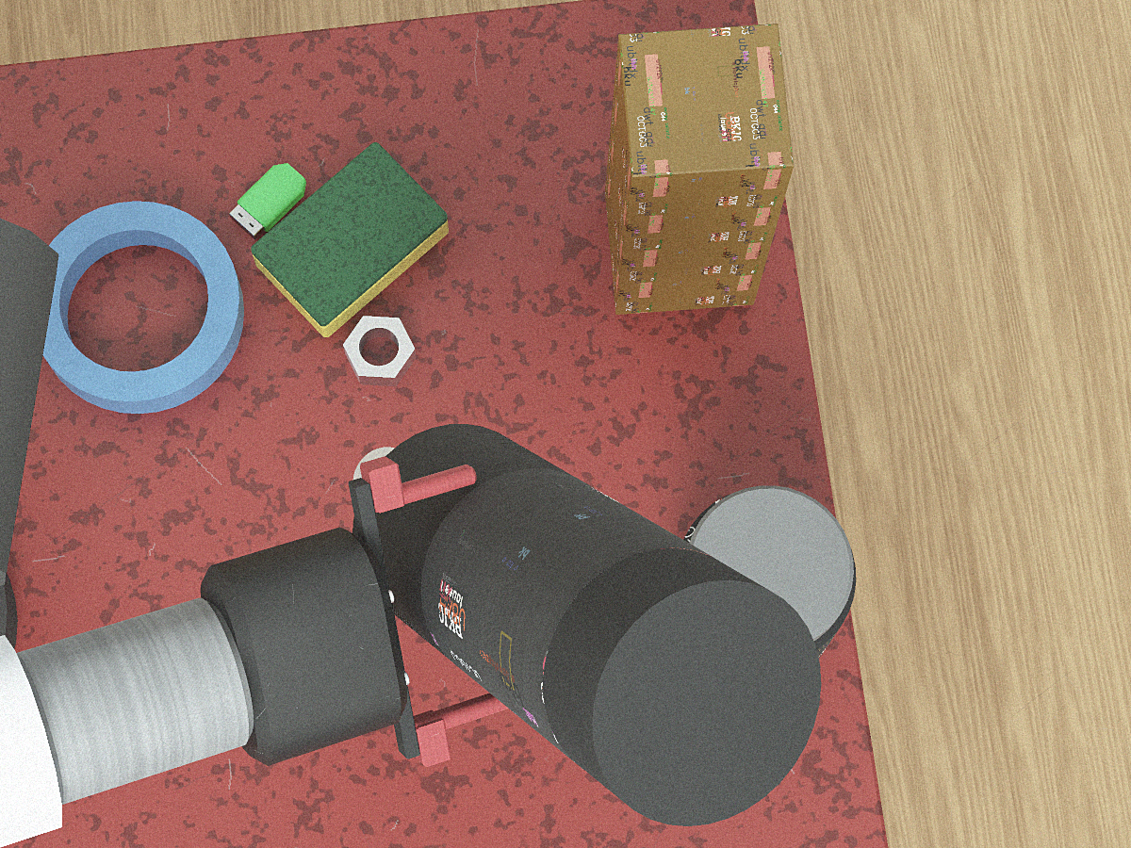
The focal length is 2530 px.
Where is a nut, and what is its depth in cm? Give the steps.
Pixel: (374, 331)
Edges: (363, 317), (396, 384)
Apparent size = √((396 - 363)² + (384 - 317)²) = 75 px
Real size ≈ 3.9 cm
Distance from the camera = focal length · real size / apparent size = 2530 · 3.9 / 75 = 131.6 cm
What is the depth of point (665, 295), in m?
1.294
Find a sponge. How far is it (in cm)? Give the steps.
Pixel: (351, 239)
Edges: (285, 295), (416, 182)
Apparent size = √((416 - 285)² + (295 - 182)²) = 173 px
Real size ≈ 9.0 cm
Distance from the camera = focal length · real size / apparent size = 2530 · 9.0 / 173 = 131.6 cm
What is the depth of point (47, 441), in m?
1.299
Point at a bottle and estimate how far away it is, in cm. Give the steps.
Pixel: (601, 628)
Edges: (516, 713), (636, 514)
Apparent size = √((636 - 516)² + (713 - 514)²) = 232 px
Real size ≈ 8.4 cm
Distance from the camera = focal length · real size / apparent size = 2530 · 8.4 / 232 = 91.6 cm
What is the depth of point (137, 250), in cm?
132.6
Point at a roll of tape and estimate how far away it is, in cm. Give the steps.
Pixel: (194, 360)
Edges: (139, 412), (150, 202)
Apparent size = √((150 - 139)² + (412 - 202)²) = 210 px
Real size ≈ 11.0 cm
Distance from the camera = focal length · real size / apparent size = 2530 · 11.0 / 210 = 132.5 cm
